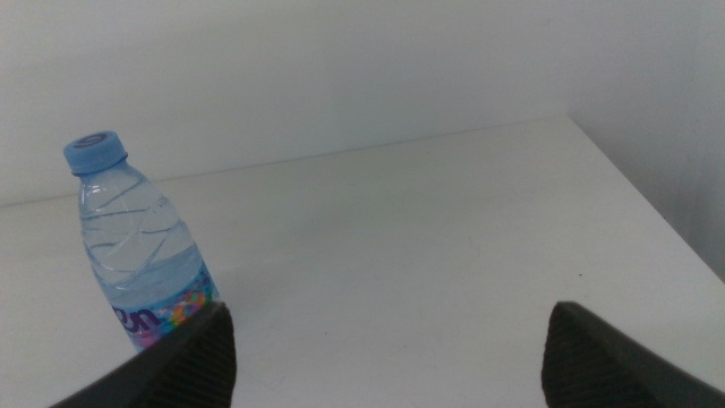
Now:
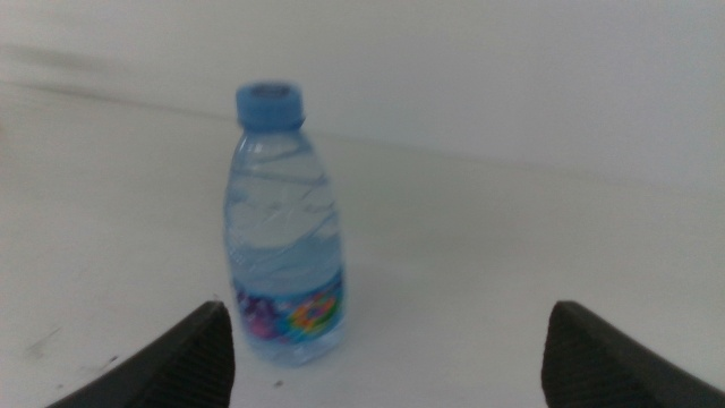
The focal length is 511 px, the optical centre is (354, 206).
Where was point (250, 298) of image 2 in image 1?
[133, 314]
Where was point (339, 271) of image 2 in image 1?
[201, 270]
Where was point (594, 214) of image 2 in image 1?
[408, 172]
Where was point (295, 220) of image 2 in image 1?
[146, 238]
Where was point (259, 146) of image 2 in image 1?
[96, 187]
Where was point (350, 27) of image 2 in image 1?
[164, 77]
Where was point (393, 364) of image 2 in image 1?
[271, 330]
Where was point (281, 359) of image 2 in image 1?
hidden
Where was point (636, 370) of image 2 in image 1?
on the gripper
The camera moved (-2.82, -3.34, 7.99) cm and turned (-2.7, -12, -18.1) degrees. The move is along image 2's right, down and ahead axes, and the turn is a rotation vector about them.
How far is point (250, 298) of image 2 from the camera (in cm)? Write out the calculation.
In image 1: (133, 314)
Lens distortion: small
Without the rotation = (133, 314) rotated by (2.7, 12, 18.1) degrees = (234, 231)
Disparity in y = 231 − 298 = -67 px
Pixels from centre = 231 − 206 = 25 px
Depth = (focal length × move down − pixels from centre × move ahead) ÷ disparity = (511 × (-3.34) − 25 × 7.99) ÷ (-67) = (-1706.74 − 199.75) ÷ (-67) = -1906.49 ÷ (-67) = 28.5 cm
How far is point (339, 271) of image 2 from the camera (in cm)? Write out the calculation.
In image 1: (201, 270)
Lens distortion: small
Without the rotation = (201, 270) rotated by (2.7, 12, 18.1) degrees = (303, 212)
Disparity in y = 212 − 271 = -59 px
Pixels from centre = 212 − 206 = 6 px
Depth = (focal length × move down − pixels from centre × move ahead) ÷ disparity = (511 × (-3.34) − 6 × 7.99) ÷ (-59) = (-1706.74 − 47.94) ÷ (-59) = -1754.68 ÷ (-59) = 29.7 cm
